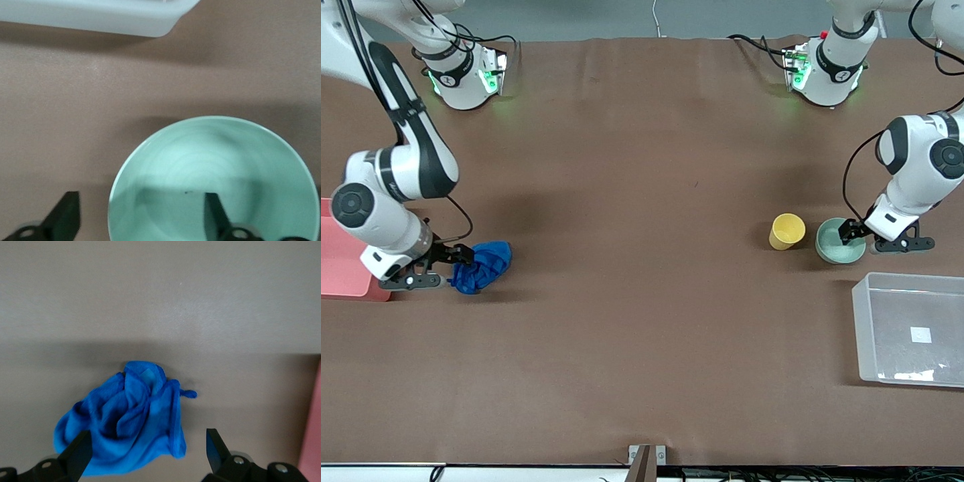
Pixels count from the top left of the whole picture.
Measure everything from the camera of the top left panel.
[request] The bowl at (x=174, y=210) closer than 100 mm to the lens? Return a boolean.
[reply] false
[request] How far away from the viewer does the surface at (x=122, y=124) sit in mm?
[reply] It's about 198 mm away.
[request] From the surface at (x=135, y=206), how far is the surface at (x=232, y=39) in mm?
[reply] The distance is about 134 mm.
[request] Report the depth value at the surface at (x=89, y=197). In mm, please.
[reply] I'd say 205 mm.
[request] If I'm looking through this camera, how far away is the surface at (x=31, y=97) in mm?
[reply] I'd say 195 mm.
